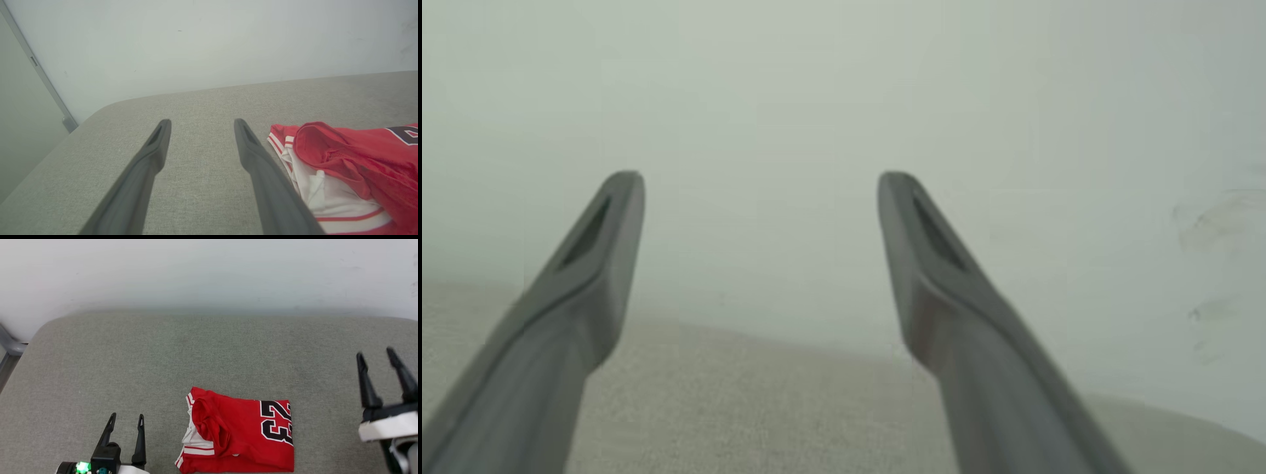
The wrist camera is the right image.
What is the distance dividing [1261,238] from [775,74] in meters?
0.47

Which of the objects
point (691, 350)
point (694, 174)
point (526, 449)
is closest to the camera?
point (526, 449)

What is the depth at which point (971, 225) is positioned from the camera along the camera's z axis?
0.60 m

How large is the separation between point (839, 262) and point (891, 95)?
0.588 ft

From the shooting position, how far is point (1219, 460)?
1.514 feet

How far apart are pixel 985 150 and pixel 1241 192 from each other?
22.2cm

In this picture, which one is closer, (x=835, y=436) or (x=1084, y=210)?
(x=835, y=436)

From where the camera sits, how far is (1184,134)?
558 mm

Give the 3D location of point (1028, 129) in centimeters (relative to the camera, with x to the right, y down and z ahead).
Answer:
(16.8, -10.1, 56.7)

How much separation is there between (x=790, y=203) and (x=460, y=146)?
1.261 ft

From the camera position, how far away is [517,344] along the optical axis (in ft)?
0.22

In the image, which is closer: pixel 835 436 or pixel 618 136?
pixel 835 436

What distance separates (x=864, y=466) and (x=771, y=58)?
365mm

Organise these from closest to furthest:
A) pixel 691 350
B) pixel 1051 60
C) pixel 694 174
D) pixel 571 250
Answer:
pixel 571 250 → pixel 691 350 → pixel 1051 60 → pixel 694 174

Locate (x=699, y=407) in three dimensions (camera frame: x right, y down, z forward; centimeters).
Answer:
(-9.5, 11.1, 39.5)

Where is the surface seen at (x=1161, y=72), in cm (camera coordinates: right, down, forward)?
(27.3, -14.4, 54.0)

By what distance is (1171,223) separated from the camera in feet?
1.93

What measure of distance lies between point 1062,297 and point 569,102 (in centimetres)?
53.8

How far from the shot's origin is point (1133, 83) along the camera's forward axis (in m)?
0.55

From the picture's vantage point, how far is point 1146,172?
1.880 ft

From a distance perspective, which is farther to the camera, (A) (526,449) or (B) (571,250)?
(B) (571,250)

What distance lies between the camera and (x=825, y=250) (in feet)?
2.05

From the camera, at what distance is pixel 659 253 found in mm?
638
